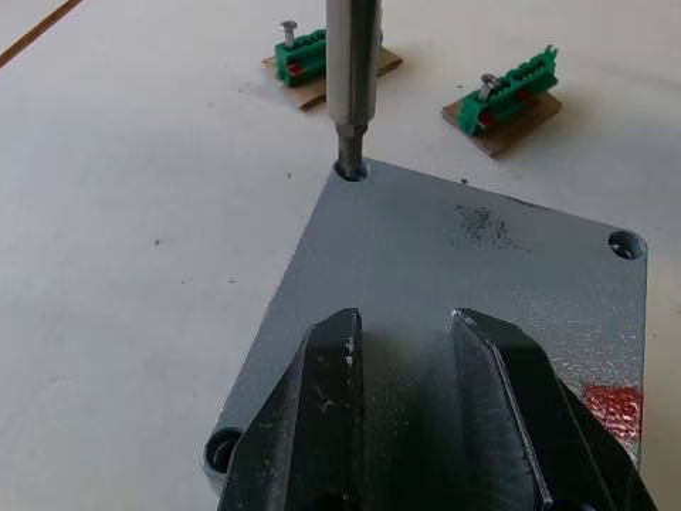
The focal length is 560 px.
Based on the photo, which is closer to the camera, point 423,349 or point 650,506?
point 650,506

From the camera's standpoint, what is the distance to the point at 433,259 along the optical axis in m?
0.114

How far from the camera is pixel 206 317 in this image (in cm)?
16.7

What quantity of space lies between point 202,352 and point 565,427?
11.7 centimetres

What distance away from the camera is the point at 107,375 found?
6.11 inches

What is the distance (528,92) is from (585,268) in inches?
4.66

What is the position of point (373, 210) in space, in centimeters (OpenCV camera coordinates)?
(0.7, -0.9, 12.1)

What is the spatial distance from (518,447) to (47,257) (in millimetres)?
158

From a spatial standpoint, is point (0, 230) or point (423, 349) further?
point (0, 230)

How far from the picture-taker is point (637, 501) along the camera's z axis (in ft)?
0.195

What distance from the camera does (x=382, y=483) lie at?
0.086 meters

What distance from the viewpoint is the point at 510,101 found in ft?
0.685

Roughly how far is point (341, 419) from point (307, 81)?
0.591ft

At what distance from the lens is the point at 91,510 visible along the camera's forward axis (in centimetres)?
13.7

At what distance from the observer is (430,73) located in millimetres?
233

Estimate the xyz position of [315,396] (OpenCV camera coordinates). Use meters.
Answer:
(-0.003, 0.018, 0.069)

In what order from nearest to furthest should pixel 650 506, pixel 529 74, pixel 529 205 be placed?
pixel 650 506, pixel 529 205, pixel 529 74

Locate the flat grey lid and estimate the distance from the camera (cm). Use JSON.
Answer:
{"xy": [466, 270], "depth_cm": 11.2}
